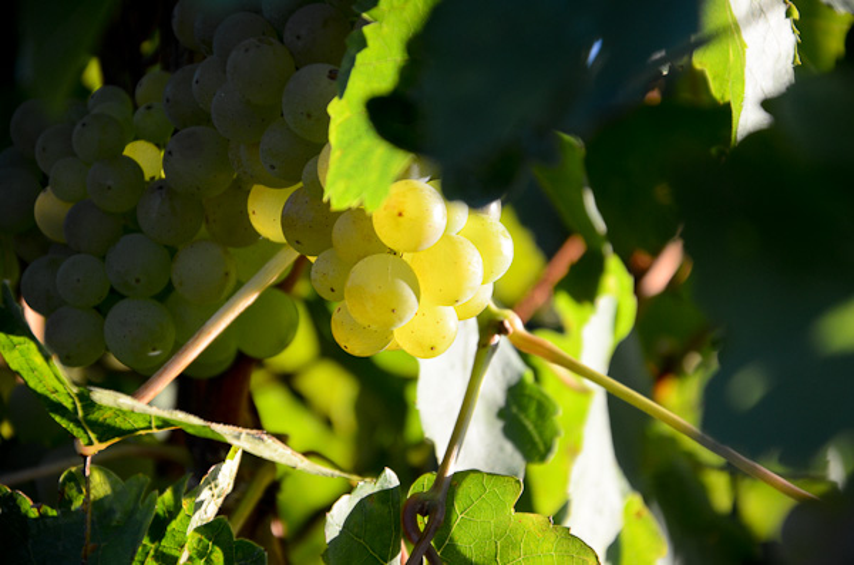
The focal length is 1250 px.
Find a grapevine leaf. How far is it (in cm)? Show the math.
Location: (215, 431)
Edges: (90, 392), (355, 477)
Size in pixels = √((355 - 90)² + (477 - 392)²) = 278 px
Real size ≈ 5.4 cm
Depth = focal length · real size / size in pixels = 1250 · 5.4 / 278 = 24.3 cm
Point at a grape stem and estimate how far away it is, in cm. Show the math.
Location: (644, 403)
Edges: (490, 306), (809, 500)
Size in pixels = √((809 - 490)² + (500 - 306)²) = 373 px
Real size ≈ 8.6 cm
Depth = focal length · real size / size in pixels = 1250 · 8.6 / 373 = 28.8 cm
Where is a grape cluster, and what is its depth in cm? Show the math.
Location: (402, 268)
Edges: (285, 234), (504, 271)
Size in pixels = √((504 - 285)² + (271 - 234)²) = 222 px
Real size ≈ 4.3 cm
Depth = focal length · real size / size in pixels = 1250 · 4.3 / 222 = 24.2 cm
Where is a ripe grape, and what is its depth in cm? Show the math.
Location: (310, 100)
Edges: (303, 137), (316, 63)
Size in pixels = √((316 - 303)² + (137 - 63)²) = 75 px
Real size ≈ 1.4 cm
Depth = focal length · real size / size in pixels = 1250 · 1.4 / 75 = 23.3 cm
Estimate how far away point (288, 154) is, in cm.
24.6
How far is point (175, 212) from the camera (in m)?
0.271
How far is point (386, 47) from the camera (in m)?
0.212
